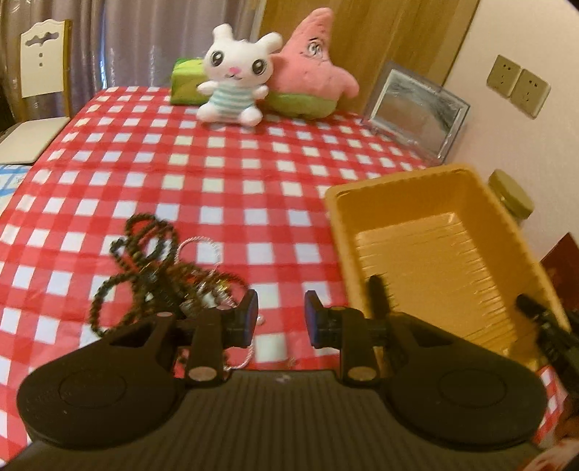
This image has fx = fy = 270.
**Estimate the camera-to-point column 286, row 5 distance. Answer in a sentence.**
From the lens, point column 286, row 5 is about 40.5 centimetres away.

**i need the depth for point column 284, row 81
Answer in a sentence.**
The distance between the lens and point column 284, row 81 is 44.1 centimetres.

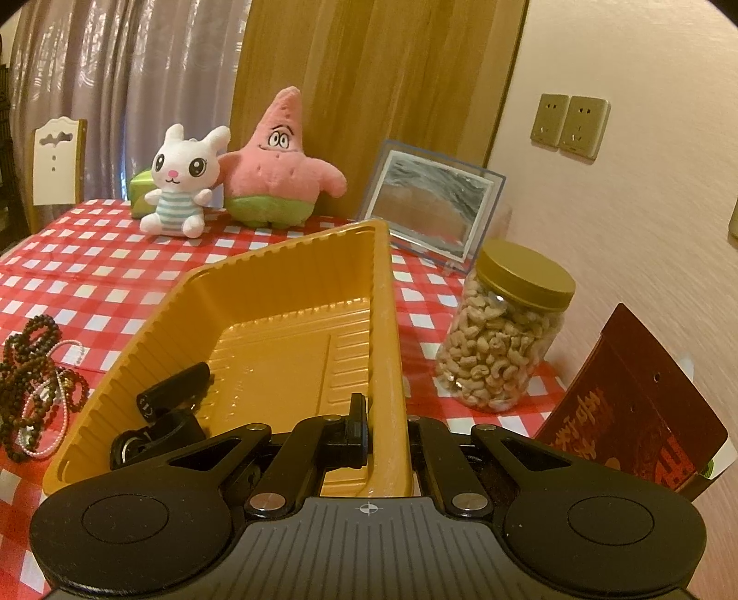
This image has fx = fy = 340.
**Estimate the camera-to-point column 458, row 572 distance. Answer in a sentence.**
From the lens, point column 458, row 572 is about 3.9 centimetres away.

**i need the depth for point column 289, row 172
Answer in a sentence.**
The distance between the lens and point column 289, row 172 is 48.5 centimetres.

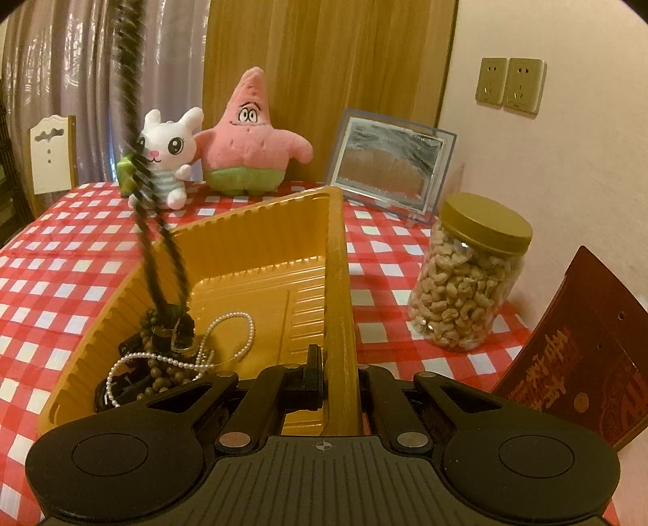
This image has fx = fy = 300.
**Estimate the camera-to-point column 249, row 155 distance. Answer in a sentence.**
From the lens, point column 249, row 155 is about 46.0 centimetres away.

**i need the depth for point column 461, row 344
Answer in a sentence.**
The distance between the lens and point column 461, row 344 is 27.4 centimetres.

